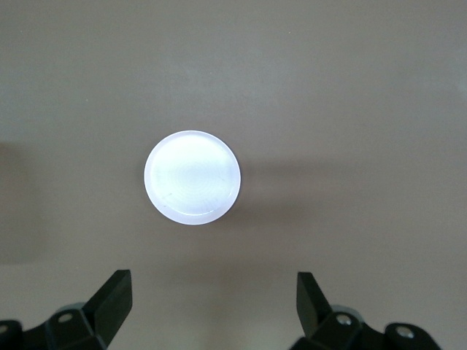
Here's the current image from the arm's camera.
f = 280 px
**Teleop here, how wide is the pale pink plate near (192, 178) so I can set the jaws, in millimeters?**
186 mm.

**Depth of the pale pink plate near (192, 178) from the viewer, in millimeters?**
551 mm.

